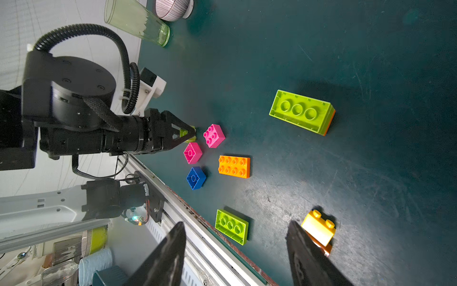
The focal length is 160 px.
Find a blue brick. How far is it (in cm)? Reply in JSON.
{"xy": [196, 178], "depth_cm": 33.0}
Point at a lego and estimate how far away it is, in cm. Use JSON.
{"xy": [310, 113], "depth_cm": 18.6}
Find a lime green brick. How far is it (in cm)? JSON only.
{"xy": [183, 132], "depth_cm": 33.3}
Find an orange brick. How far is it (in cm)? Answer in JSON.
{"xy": [234, 166], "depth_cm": 28.1}
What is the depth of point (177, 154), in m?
0.411
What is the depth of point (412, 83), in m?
0.161
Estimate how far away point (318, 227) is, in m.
0.189
